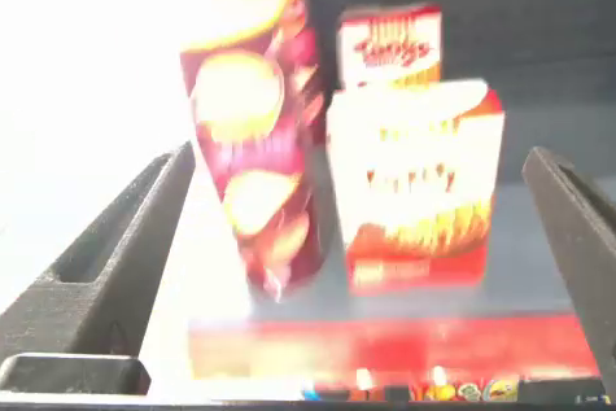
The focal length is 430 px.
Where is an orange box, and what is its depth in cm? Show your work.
Pixel: (413, 134)
Opposite edges: (335, 191), (495, 178)
Size in the image = √((495 - 335)² + (191 - 178)²) = 161 px
Physical size ≈ 9.6 cm
Depth = focal length × physical size / size in the image = 430 × 9.6 / 161 = 25.6 cm
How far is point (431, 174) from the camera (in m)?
0.252
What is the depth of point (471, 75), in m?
0.497
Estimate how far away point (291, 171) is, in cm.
27.2
